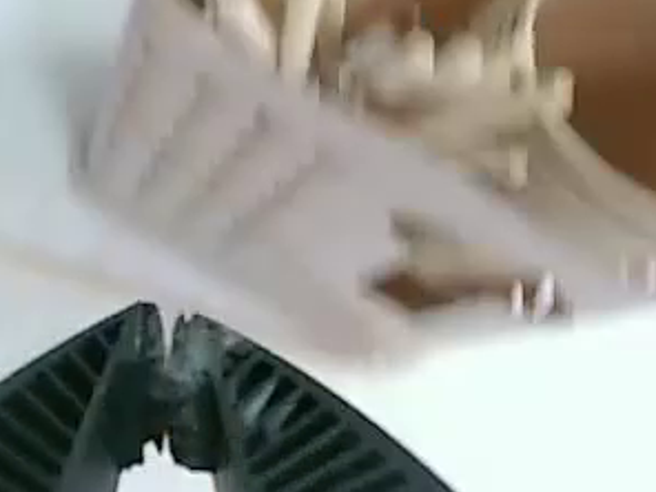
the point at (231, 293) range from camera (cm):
35.1
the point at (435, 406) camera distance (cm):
36.7
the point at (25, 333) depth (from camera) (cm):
32.6
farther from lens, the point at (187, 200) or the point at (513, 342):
point at (513, 342)
